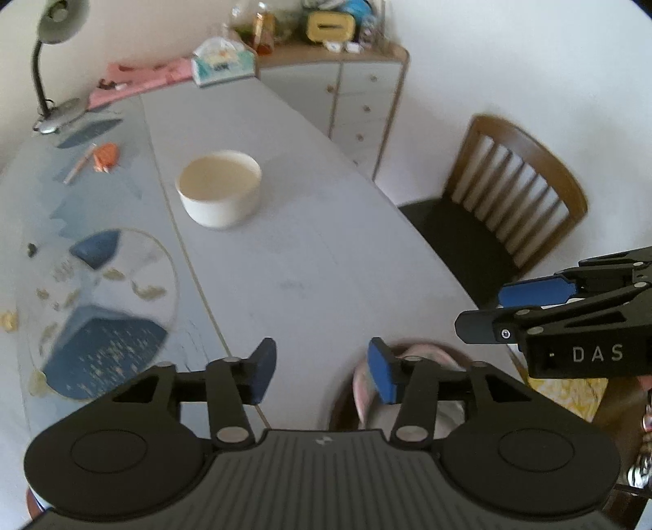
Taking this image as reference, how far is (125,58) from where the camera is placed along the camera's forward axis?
689 millimetres

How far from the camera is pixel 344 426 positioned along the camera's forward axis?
27.7cm

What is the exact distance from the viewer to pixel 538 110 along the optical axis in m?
0.642

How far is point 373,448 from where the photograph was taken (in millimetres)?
55

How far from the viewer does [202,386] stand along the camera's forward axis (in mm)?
86

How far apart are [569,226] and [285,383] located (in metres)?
0.872

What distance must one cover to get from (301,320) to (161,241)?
0.224 m

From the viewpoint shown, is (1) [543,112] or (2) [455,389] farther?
(1) [543,112]

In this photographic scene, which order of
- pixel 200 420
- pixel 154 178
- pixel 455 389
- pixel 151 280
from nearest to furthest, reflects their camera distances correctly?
pixel 455 389 < pixel 200 420 < pixel 151 280 < pixel 154 178

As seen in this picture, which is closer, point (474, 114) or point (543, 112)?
point (543, 112)

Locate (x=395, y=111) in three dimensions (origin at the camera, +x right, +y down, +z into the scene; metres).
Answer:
(0.318, -0.688, 1.156)

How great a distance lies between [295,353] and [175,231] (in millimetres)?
238

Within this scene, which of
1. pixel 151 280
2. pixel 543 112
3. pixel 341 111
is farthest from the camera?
pixel 341 111

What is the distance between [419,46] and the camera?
2.879 ft

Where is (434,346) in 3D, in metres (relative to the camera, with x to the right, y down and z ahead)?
(0.109, 0.073, 0.276)

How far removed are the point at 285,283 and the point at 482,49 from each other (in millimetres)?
972

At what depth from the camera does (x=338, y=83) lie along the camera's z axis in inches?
35.90

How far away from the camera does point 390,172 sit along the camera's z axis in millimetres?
1368

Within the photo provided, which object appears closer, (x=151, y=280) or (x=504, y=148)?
(x=151, y=280)

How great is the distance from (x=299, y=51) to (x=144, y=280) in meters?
0.911

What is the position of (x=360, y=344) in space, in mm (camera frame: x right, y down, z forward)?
(42, 81, 330)

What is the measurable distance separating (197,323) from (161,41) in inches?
40.82

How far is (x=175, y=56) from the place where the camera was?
802 mm
